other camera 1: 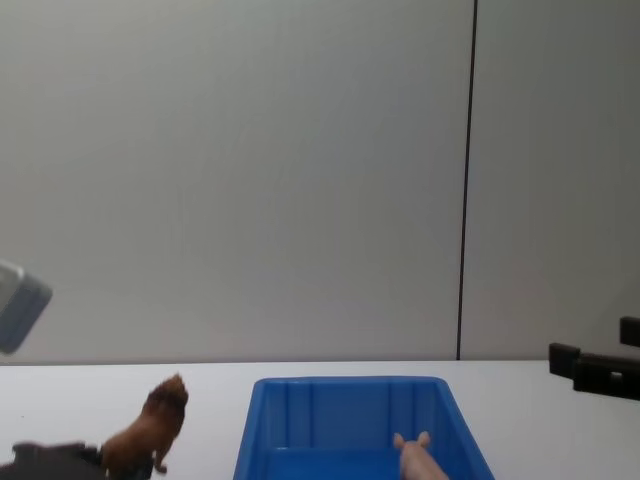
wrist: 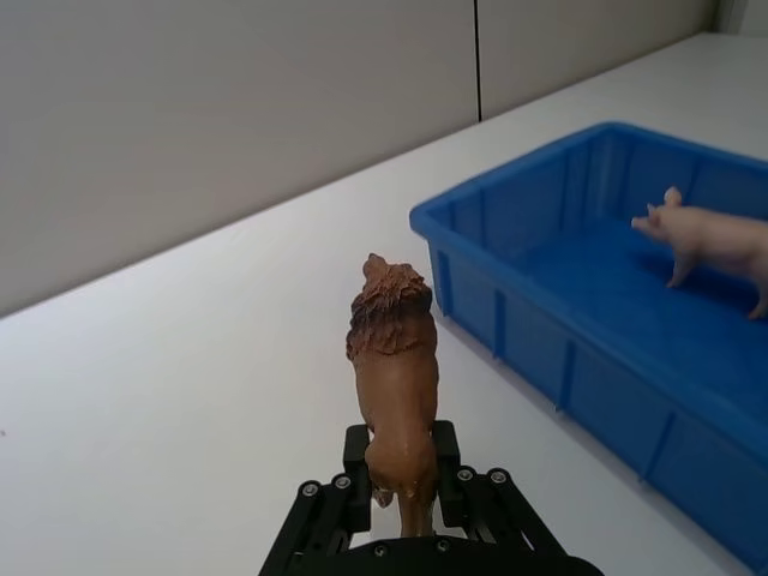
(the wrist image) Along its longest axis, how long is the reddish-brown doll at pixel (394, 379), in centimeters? 8.0
